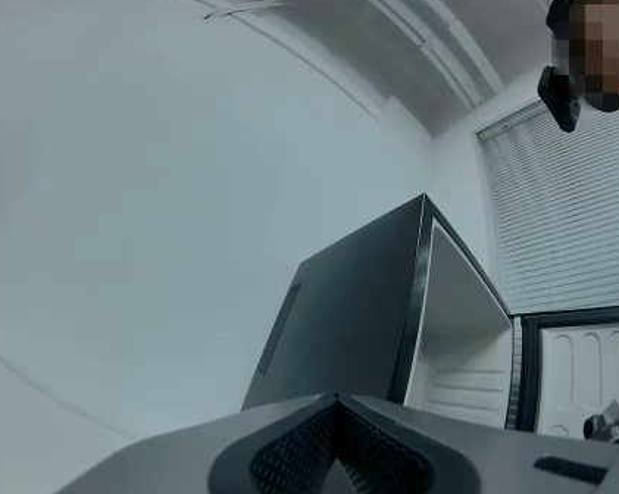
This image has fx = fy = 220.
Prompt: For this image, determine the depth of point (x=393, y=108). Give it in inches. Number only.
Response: 47.8

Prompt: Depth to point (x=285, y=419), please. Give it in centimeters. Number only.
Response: 6.7

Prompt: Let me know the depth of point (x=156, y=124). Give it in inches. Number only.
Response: 19.5

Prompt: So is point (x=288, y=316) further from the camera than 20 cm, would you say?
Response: Yes.

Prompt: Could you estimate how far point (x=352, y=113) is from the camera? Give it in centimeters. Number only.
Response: 93.7

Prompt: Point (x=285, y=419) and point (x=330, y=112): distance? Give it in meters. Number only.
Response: 1.004

